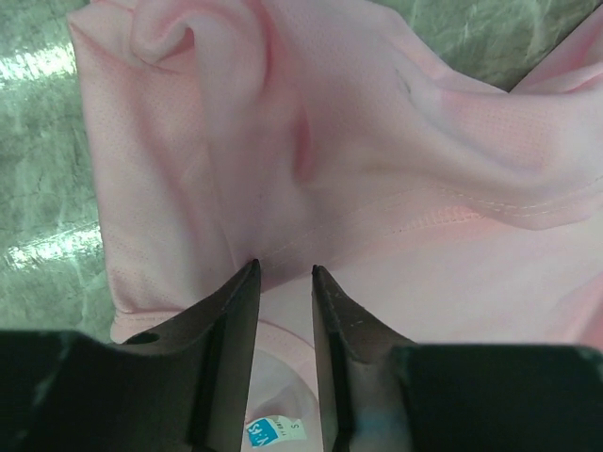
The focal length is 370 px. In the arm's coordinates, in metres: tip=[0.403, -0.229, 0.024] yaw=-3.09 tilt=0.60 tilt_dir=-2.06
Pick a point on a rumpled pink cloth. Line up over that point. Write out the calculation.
Rumpled pink cloth: pixel (378, 141)
Spot straight below the gripper: (279, 263)
Offset right in the image: about 0.021 m
Offset up in the image: about 0.055 m
Image right, in the arm's axes = (cos(yaw), sin(yaw)) = (cos(-3.09), sin(-3.09)) = (-0.999, -0.052)
Image up, in the arm's axes = (-sin(yaw), cos(yaw)) = (0.052, -0.999)
Move = offset right * image right + offset up * image up = 0.021 * (-0.999, -0.052) + 0.055 * (0.052, -0.999) = (-0.018, -0.056) m
Goal = tip + move = (0.403, -0.229) + (-0.018, -0.056) = (0.385, -0.285) m
Length of the move = sqrt((-0.018)^2 + (-0.056)^2) = 0.059 m
Lined up already (within 0.02 m)? 0.059 >= 0.02, so no
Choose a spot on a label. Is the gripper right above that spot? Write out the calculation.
Label: pixel (268, 431)
Spot straight below the gripper: (279, 263)
Offset right in the image: about -0.008 m
Offset up in the image: about -0.094 m
Image right, in the arm's axes = (cos(yaw), sin(yaw)) = (cos(-3.09), sin(-3.09)) = (-0.999, -0.052)
Image up, in the arm's axes = (-sin(yaw), cos(yaw)) = (0.052, -0.999)
Move = offset right * image right + offset up * image up = -0.008 * (-0.999, -0.052) + (-0.094) * (0.052, -0.999) = (0.003, 0.094) m
Goal = tip + move = (0.403, -0.229) + (0.003, 0.094) = (0.406, -0.135) m
Length of the move = sqrt(0.003^2 + 0.094^2) = 0.094 m
Lined up (within 0.02 m)? 0.094 >= 0.02, so no
